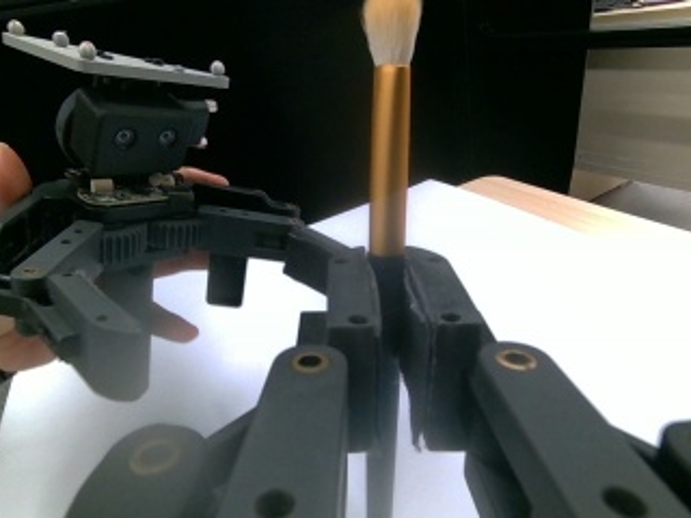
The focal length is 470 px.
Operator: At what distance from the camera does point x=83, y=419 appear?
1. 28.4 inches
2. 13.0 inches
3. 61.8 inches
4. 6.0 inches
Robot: 2. 13.0 inches
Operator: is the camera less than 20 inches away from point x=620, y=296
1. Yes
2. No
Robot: 1. Yes
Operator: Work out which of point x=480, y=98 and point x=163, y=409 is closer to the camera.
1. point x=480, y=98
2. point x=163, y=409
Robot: 2. point x=163, y=409
